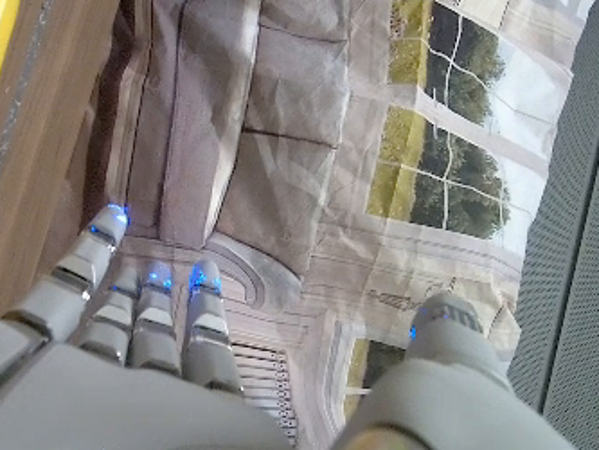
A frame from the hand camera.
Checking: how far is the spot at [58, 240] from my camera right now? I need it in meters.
About 0.503m.
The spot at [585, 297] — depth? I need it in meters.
1.541m, roughly.
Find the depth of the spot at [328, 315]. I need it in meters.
The camera is 0.676m from the spot at [328, 315].
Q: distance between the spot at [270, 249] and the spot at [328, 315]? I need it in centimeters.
Around 14.1cm.
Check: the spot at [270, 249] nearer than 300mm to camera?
no
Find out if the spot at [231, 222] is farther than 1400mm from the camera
no
